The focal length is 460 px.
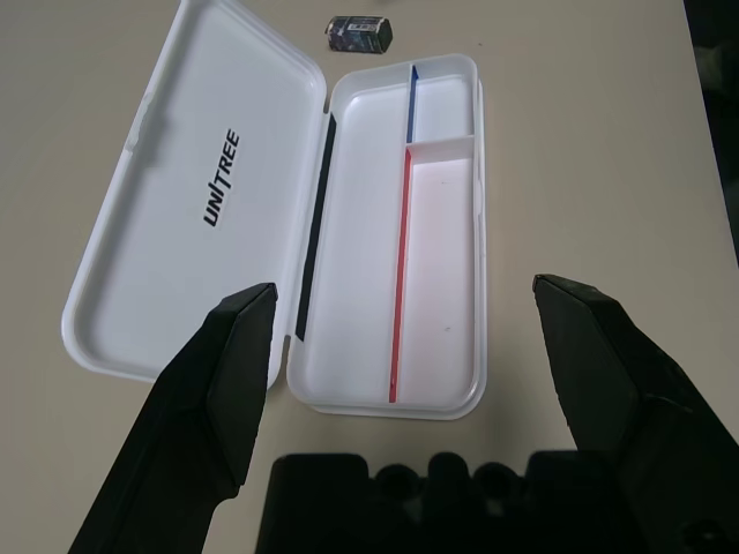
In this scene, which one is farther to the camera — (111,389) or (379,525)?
(111,389)

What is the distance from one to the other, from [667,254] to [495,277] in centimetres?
7.2

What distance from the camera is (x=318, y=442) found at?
0.196m

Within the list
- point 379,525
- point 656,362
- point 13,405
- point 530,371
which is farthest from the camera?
point 13,405

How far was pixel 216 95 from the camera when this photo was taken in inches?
8.39

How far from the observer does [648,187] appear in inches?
8.24

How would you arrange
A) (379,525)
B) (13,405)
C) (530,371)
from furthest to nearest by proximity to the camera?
(13,405) > (530,371) > (379,525)

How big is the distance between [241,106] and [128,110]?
0.165 metres

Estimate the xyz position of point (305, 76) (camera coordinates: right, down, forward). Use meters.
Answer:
(-0.037, -0.116, 0.258)

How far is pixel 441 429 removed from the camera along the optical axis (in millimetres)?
186

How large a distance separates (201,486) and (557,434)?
0.140m

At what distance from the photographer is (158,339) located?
0.574 ft

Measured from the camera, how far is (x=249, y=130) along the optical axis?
223 mm

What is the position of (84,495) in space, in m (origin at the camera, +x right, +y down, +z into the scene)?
(-0.133, 0.100, 0.210)

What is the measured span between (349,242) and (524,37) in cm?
16.8

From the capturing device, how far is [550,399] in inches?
7.12

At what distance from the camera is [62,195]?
0.307 metres

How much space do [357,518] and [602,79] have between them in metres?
0.261

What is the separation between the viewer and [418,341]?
0.664ft

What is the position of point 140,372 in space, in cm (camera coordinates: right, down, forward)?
(-8.6, 3.5, 17.0)

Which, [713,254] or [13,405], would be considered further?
[13,405]

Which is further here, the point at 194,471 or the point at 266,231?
the point at 266,231

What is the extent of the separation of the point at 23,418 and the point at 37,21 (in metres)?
0.396
